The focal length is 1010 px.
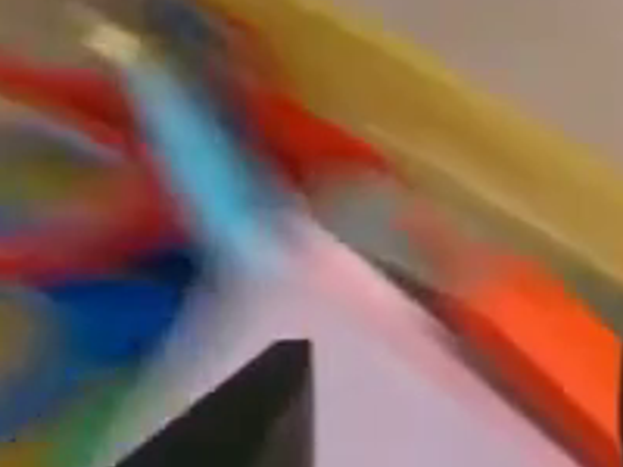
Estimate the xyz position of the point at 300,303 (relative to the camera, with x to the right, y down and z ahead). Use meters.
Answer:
(-0.001, 0.011, 0.160)

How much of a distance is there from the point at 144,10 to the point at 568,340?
123mm

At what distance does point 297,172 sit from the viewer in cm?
18.8

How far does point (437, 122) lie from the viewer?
0.632 ft

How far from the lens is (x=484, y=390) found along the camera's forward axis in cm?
15.0

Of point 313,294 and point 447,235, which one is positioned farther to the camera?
point 447,235

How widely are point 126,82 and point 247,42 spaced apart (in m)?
0.03

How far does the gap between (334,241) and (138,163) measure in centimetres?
4.4

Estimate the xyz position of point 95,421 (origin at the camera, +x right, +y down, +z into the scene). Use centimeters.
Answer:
(-4.0, 3.5, 19.2)

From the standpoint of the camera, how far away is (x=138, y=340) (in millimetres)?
189

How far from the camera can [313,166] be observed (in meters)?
0.19

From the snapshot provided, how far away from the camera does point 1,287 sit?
20.2 cm

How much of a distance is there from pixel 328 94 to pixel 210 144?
0.03 metres

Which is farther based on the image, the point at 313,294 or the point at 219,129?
the point at 219,129

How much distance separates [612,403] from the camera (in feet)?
0.48

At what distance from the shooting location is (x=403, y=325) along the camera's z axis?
0.510ft

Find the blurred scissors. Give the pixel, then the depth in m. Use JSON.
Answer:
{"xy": [4, 281], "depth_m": 0.198}
